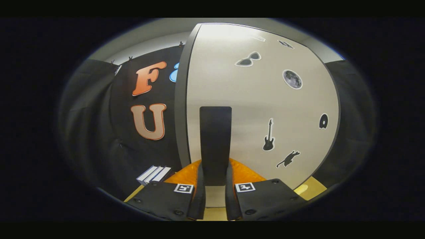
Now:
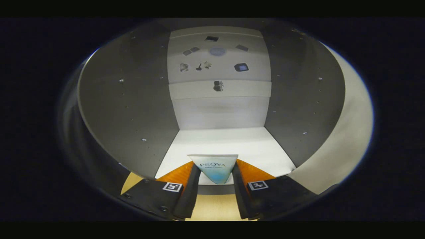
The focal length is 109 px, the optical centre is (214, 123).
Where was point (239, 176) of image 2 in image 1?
on the gripper
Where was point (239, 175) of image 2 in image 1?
on the gripper
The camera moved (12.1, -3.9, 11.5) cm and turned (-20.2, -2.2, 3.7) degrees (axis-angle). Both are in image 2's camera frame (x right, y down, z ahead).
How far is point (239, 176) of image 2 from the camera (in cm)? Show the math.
In image 1: it moves with the camera, so can't triangulate
Depth by eye ~ 10.0 cm
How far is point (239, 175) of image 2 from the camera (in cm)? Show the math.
In image 1: it moves with the camera, so can't triangulate
Depth by eye ~ 10.3 cm
